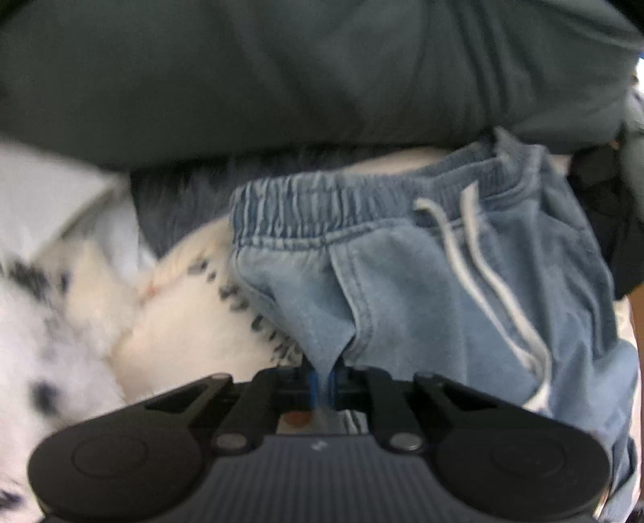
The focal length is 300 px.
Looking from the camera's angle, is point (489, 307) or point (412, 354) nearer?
point (412, 354)

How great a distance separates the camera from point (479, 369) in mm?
175

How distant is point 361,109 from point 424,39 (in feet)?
0.245

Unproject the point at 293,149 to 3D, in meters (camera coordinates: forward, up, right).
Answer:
(0.229, 0.105, -0.023)

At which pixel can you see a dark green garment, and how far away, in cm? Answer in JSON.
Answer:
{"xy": [281, 72], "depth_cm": 14.0}

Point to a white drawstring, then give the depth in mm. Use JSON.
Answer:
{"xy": [475, 257], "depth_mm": 232}

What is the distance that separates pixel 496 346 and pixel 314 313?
136 millimetres

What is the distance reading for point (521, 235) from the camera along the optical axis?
0.247 metres

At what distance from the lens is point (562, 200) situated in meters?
0.262

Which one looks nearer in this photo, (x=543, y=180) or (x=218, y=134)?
(x=218, y=134)

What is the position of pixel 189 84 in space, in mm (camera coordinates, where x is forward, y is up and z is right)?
(125, 104, -71)

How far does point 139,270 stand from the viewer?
167 mm

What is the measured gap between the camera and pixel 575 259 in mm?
262

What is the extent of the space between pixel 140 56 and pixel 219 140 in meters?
0.083

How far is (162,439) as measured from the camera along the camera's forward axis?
54mm

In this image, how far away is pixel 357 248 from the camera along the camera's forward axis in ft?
0.524

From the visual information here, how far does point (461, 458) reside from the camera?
0.050 meters

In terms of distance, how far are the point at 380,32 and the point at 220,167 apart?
0.493ft

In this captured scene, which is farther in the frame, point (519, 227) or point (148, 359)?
point (519, 227)
